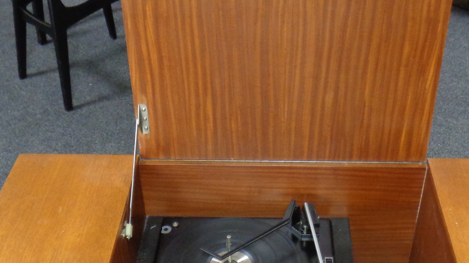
What depth does the camera see the open cabinet lid at?
About 5.3ft.
